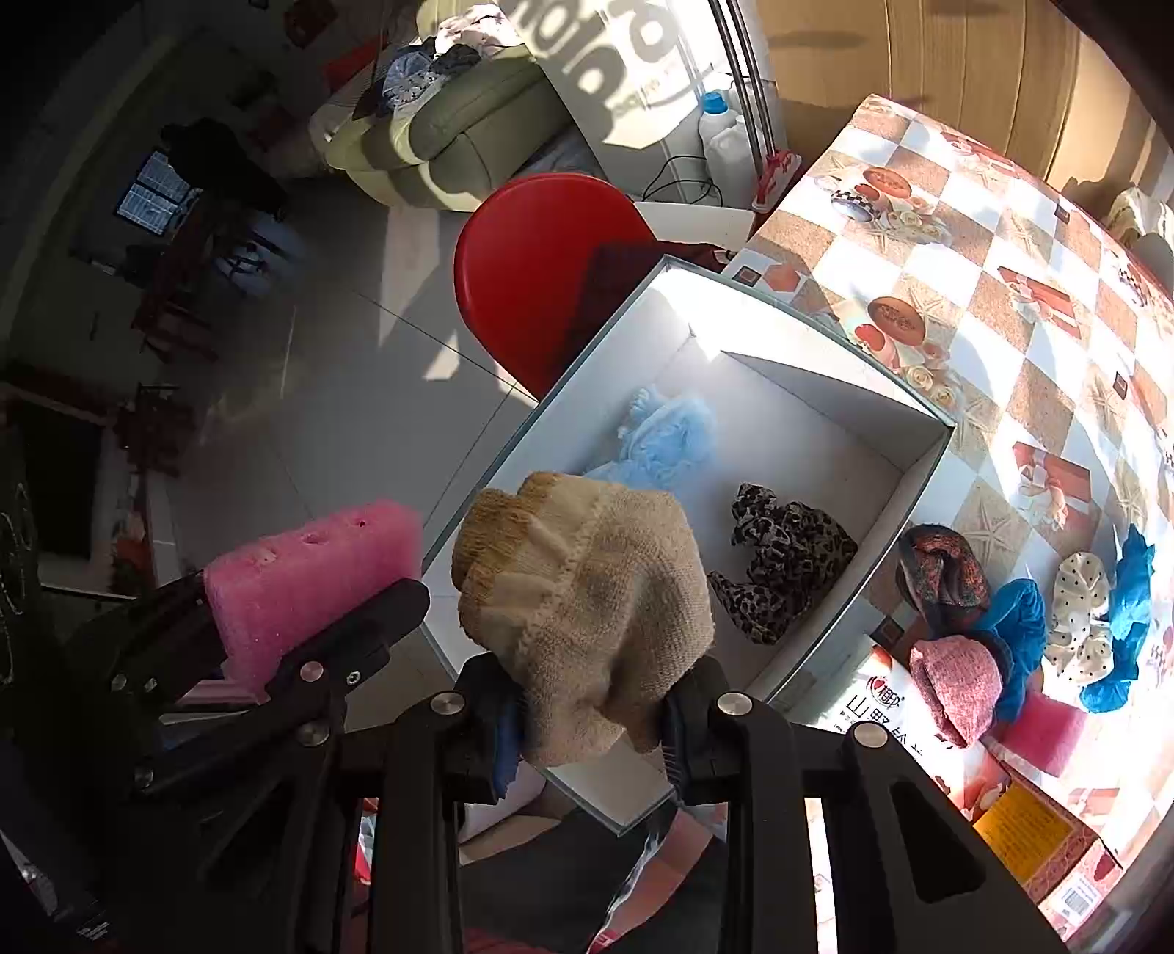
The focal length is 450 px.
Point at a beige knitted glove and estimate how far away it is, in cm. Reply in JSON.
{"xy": [588, 610], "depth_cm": 8.2}
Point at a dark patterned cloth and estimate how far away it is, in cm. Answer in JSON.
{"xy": [947, 573], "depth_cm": 20.0}
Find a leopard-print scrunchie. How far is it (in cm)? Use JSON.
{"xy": [786, 558], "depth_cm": 24.7}
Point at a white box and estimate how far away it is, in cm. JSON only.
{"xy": [808, 382], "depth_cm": 27.7}
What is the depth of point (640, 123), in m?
0.773
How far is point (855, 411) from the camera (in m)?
0.256
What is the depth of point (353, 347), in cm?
144.7
